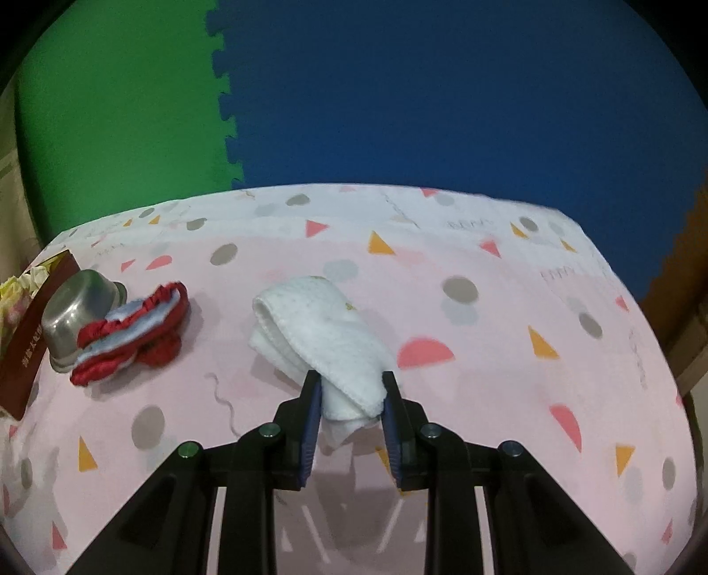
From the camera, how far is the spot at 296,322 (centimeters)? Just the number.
11.3
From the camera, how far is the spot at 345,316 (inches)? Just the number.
4.8
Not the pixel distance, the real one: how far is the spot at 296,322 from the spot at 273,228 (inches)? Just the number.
7.8
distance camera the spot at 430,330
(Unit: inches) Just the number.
7.0
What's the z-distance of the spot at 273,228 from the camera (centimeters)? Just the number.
27.8
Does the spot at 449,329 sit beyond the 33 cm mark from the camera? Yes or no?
No
